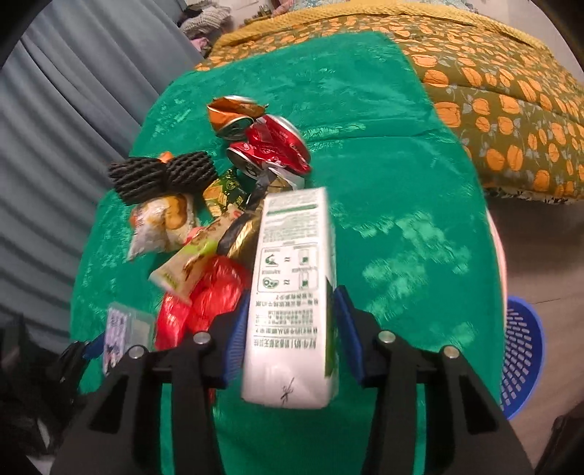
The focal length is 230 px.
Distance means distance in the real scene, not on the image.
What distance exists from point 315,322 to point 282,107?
11.79 inches

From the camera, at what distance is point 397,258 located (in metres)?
0.149

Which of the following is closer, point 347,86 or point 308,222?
point 308,222

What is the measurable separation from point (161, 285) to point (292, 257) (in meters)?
0.110

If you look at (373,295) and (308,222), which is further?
(373,295)

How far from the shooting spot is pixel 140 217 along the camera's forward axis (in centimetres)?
18.8

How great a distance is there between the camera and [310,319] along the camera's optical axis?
9.3 cm

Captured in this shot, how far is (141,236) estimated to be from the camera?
18.6 cm

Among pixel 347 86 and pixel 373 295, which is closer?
pixel 373 295

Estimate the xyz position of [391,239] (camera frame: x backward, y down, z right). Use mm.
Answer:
(-157, -1, 75)

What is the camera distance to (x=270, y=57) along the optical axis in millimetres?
422

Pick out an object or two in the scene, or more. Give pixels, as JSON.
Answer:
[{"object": "blue plastic basket", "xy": [522, 347]}, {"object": "orange-patterned cover", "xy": [511, 73]}]

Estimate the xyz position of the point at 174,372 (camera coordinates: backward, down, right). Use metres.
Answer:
(-0.057, 0.043, -0.038)

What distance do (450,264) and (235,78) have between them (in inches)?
21.01

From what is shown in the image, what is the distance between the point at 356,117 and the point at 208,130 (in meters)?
0.239

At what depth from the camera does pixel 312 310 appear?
0.314ft

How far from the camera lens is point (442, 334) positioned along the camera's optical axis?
0.374ft

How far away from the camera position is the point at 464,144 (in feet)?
0.839
